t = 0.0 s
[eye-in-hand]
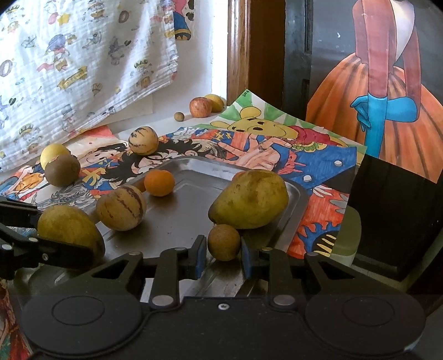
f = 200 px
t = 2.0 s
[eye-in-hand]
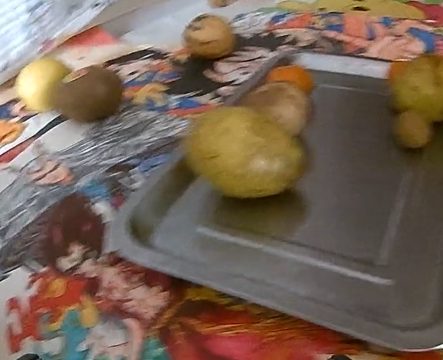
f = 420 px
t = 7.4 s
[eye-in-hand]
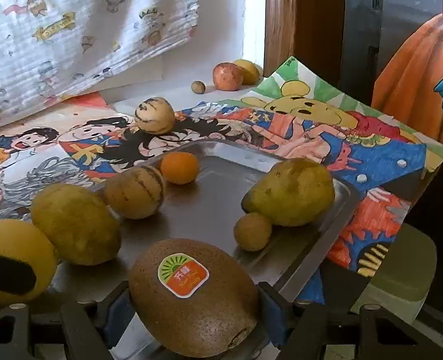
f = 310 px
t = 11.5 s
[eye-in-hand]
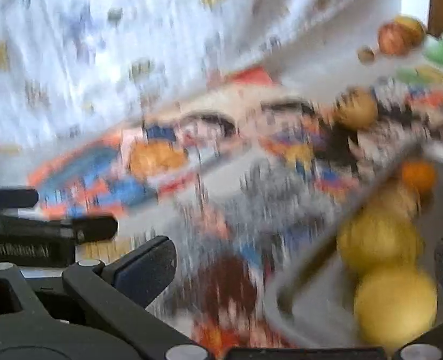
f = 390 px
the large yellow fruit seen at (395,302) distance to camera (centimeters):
23.4
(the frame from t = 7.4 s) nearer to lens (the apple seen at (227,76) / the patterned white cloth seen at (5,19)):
patterned white cloth
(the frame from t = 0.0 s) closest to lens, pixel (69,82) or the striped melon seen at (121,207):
striped melon seen at (121,207)
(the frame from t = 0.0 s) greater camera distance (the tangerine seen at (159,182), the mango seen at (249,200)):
tangerine
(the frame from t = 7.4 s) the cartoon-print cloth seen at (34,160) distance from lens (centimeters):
33.4
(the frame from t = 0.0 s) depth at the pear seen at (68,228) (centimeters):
12.1
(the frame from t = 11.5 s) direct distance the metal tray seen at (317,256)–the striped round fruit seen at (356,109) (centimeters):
21.3
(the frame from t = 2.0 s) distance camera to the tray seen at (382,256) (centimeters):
21.9
